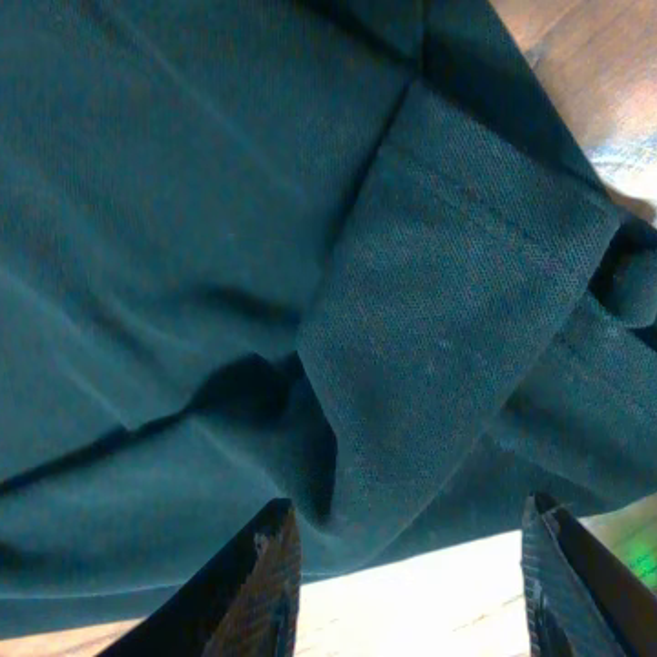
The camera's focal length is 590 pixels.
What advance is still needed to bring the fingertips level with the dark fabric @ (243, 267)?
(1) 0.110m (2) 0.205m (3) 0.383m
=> (1) 0.110m
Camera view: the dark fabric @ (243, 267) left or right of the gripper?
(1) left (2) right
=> (1) left
